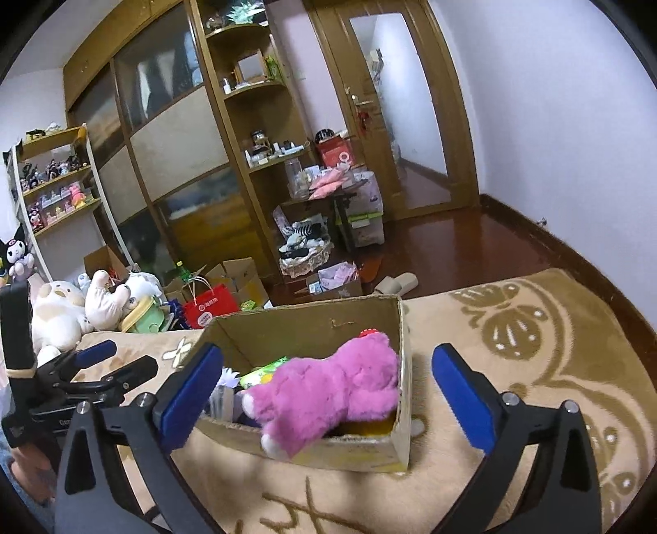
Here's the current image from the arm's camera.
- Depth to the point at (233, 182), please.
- 4.2 ft
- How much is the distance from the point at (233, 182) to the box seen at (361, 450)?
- 4.7 ft
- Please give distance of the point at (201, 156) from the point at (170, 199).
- 1.4 ft
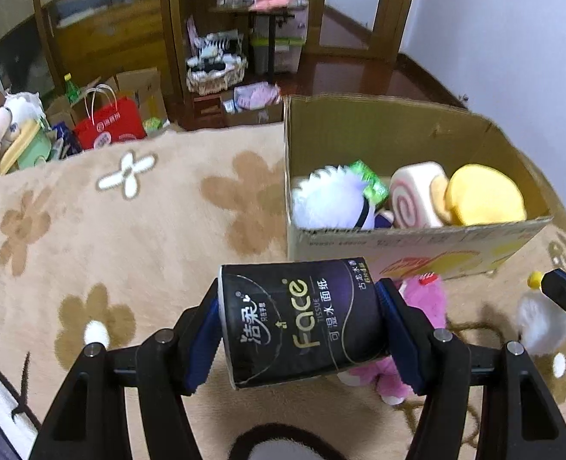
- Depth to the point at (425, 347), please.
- 0.2 ft
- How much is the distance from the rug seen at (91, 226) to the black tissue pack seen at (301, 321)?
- 1.0 ft
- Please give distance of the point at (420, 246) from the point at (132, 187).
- 1.1 ft
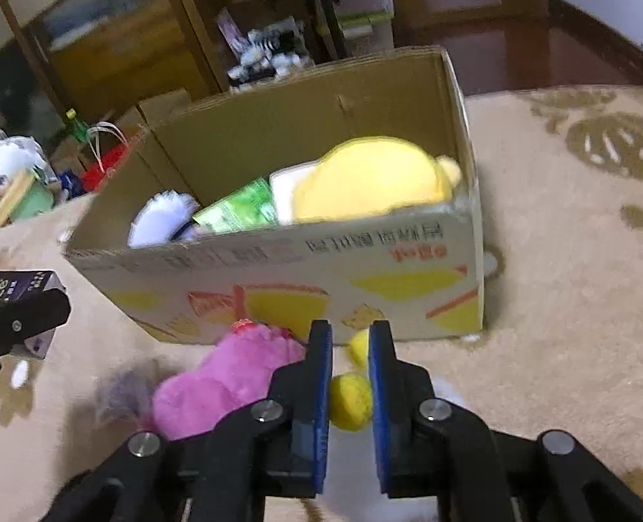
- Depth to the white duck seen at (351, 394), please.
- 0.3 ft
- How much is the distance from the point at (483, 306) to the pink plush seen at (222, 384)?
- 0.5 ft
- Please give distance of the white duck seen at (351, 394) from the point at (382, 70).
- 0.7 ft
